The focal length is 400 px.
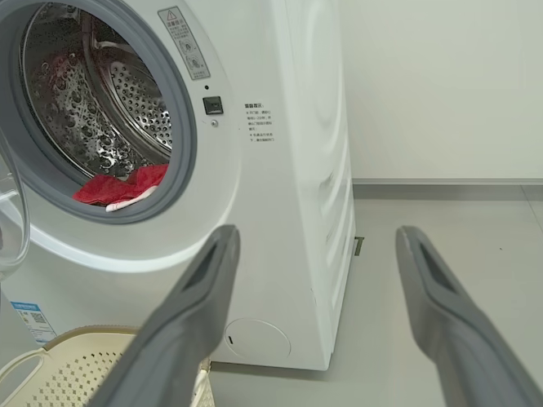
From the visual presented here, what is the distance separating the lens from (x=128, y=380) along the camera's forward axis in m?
0.065

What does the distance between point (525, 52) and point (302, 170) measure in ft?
2.152

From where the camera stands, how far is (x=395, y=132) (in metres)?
0.962

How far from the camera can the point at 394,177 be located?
102.3cm

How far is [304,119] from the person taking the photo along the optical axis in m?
0.474

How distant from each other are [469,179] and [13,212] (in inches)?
37.15

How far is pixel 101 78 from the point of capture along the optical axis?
2.344 feet

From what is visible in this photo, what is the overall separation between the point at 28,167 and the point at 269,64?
1.304 feet

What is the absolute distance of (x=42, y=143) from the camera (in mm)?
615

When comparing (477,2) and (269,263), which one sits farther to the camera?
(477,2)

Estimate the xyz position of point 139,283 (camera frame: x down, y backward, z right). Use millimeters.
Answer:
(120, -605, -199)

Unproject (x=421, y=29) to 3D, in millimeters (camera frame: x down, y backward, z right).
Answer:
(-369, -839, 316)

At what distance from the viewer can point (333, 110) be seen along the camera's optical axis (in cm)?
64.4

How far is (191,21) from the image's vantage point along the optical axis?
0.416 m

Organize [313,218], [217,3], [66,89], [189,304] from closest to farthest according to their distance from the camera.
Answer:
[189,304] < [217,3] < [313,218] < [66,89]

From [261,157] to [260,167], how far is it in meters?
0.012

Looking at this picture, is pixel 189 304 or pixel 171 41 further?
pixel 171 41

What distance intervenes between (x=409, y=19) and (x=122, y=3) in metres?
0.627

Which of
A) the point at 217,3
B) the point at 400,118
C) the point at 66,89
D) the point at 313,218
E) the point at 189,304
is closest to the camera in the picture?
the point at 189,304

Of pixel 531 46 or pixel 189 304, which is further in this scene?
pixel 531 46

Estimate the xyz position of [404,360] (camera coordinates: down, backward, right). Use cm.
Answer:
(25.7, -62.4, 21.8)

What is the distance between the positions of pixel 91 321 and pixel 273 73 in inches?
20.73

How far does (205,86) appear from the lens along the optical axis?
1.496 ft
